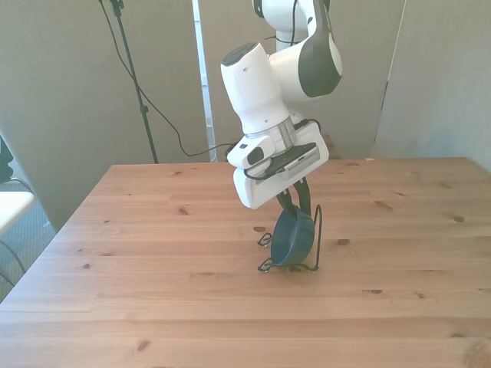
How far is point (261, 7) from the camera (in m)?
0.797
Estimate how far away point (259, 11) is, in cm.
81.6
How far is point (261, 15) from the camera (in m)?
0.830
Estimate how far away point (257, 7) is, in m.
0.809
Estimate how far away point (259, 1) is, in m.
0.785
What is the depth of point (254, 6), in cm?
81.3
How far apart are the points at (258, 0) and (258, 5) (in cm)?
1.5
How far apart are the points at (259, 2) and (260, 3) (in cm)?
0.3
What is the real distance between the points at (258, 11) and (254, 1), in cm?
2.7
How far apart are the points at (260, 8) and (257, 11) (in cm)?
1.5
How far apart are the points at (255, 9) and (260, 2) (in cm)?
3.1
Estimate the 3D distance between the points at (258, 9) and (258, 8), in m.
0.004
